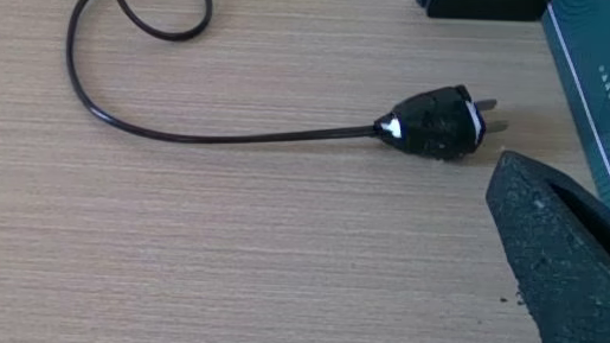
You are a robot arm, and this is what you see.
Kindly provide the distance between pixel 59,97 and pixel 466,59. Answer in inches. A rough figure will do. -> 8 in
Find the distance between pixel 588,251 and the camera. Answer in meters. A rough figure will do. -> 0.11 m
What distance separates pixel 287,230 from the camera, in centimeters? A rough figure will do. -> 33 cm
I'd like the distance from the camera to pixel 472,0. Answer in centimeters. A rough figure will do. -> 42 cm
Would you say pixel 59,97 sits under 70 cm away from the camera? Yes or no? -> yes
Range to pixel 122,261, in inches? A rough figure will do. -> 12 in
